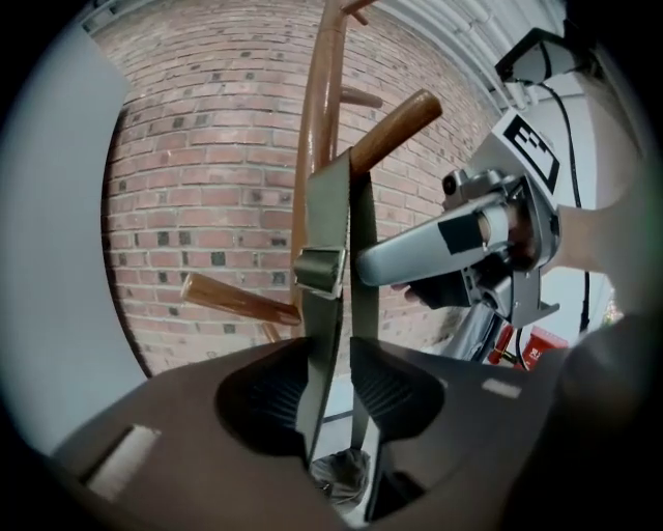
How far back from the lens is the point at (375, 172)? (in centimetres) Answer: roughly 47 cm
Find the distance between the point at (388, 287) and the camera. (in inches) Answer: roughly 24 in
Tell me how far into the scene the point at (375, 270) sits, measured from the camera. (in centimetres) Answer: roughly 9 cm
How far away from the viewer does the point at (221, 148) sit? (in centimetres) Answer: roughly 32 cm
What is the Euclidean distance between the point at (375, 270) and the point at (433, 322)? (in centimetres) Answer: roughly 97 cm
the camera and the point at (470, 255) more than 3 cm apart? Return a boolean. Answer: true
